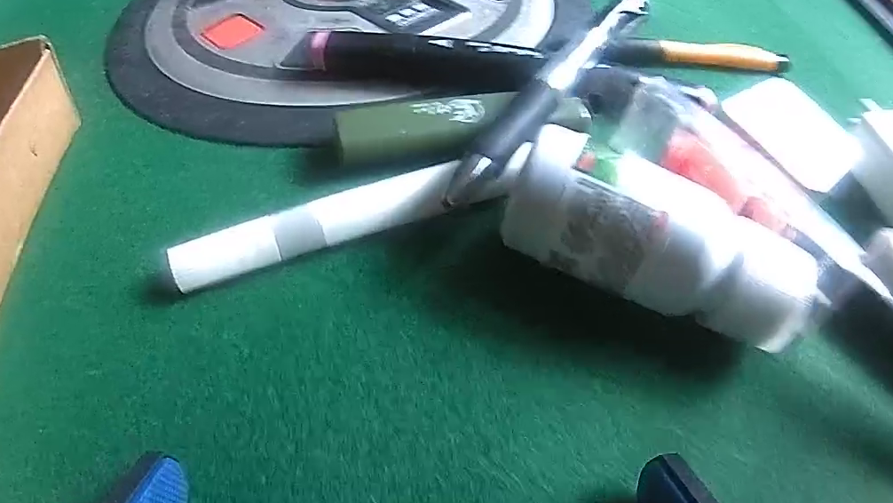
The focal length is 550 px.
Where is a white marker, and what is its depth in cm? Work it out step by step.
Position in the image: (334, 219)
Edge pixels: (171, 271), (447, 185)
Apparent span = √((447 − 171)² + (271 − 185)²) = 289 px
Real span ≈ 6.8 cm
Distance from the camera = focal length × real span ÷ apparent span = 550 × 6.8 ÷ 289 = 12.9 cm
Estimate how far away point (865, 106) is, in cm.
17.7
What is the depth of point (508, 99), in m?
0.148
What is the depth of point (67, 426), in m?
0.101
